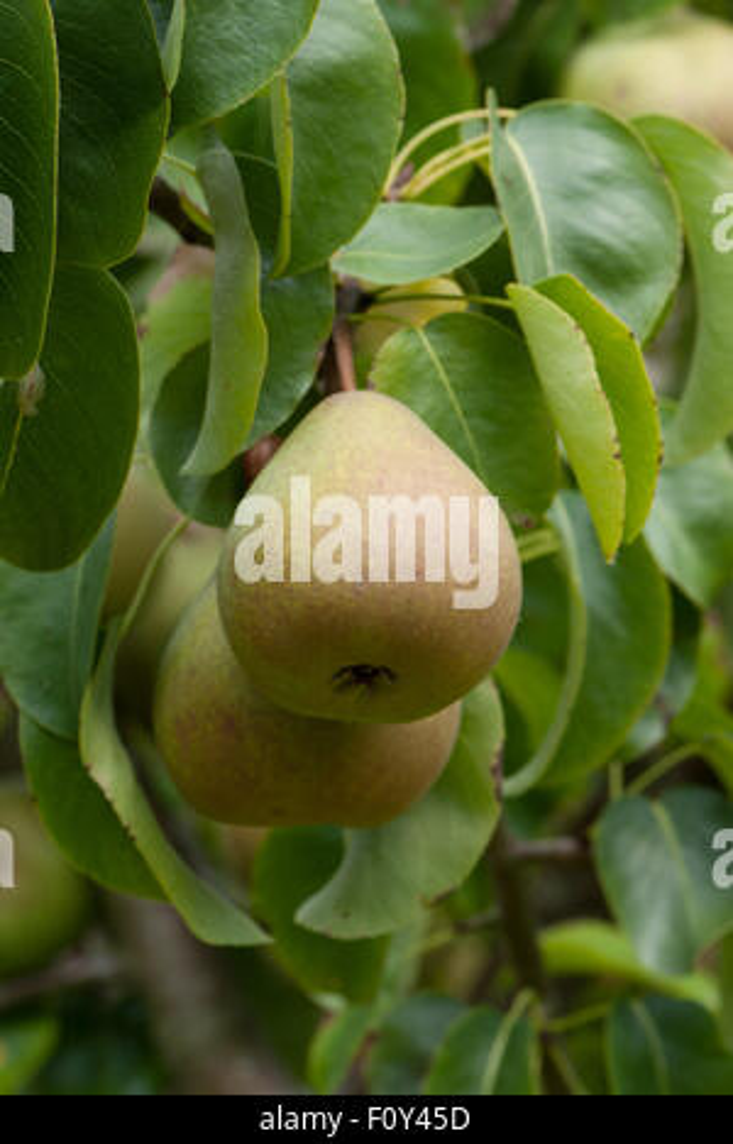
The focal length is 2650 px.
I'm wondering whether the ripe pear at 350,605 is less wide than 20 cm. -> Yes.
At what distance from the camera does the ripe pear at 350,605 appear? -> ~57.2 cm.
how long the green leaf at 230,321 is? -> ~7.1 cm.
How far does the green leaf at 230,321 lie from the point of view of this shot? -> ~59.7 cm.
